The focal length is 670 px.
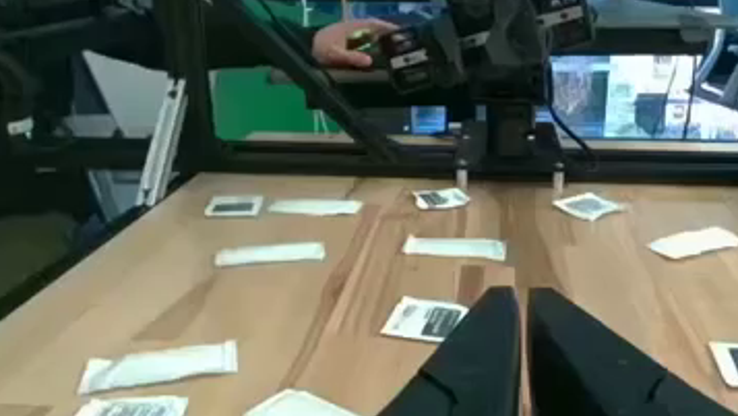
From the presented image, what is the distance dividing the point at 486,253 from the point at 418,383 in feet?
1.636

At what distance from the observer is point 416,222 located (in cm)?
63.0

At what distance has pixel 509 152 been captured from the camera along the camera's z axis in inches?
28.78

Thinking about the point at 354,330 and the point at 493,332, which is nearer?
the point at 493,332

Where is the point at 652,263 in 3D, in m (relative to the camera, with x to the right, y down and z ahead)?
(0.234, 0.046, 0.528)

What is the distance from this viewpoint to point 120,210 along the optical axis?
70.0cm

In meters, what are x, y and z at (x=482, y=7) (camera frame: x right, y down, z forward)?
(0.095, -0.167, 0.546)

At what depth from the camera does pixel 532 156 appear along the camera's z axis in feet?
2.388

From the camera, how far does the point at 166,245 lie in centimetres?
60.5

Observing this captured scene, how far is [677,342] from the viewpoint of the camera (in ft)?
1.368

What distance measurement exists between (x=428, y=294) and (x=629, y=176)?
0.336 meters

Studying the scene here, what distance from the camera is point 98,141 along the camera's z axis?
0.829 m

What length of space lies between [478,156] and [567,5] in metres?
0.224

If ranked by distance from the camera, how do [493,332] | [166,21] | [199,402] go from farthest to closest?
1. [166,21]
2. [199,402]
3. [493,332]

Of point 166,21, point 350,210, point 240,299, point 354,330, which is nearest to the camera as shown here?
point 354,330

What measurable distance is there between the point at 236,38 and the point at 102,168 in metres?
0.225

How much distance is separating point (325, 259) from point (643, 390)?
0.502m

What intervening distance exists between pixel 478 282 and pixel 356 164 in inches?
11.41

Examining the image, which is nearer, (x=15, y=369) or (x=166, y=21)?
(x=15, y=369)

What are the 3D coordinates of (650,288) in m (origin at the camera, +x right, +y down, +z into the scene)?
(0.214, 0.062, 0.487)

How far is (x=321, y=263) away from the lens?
56.0 cm

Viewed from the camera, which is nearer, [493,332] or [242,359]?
[493,332]

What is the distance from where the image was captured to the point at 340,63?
70.5cm
